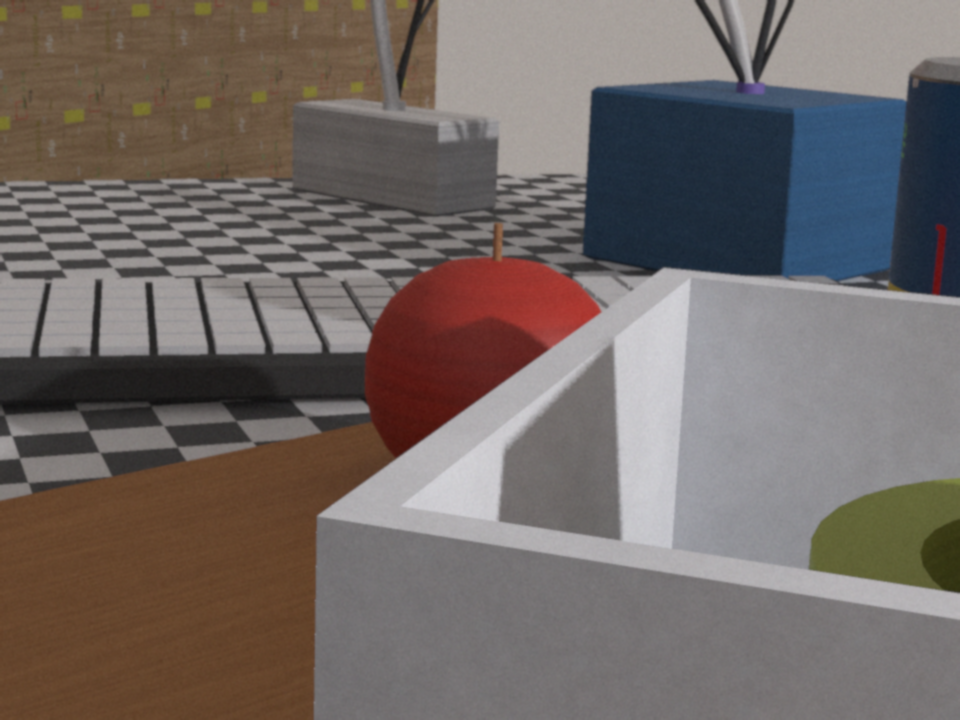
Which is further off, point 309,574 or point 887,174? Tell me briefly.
Point 887,174 is the more distant one.

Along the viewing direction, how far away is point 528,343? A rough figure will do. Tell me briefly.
The depth is 44 cm.

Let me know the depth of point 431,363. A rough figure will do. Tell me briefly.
It's roughly 44 cm from the lens.

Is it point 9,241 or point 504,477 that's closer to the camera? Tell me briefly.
Point 504,477 is in front.

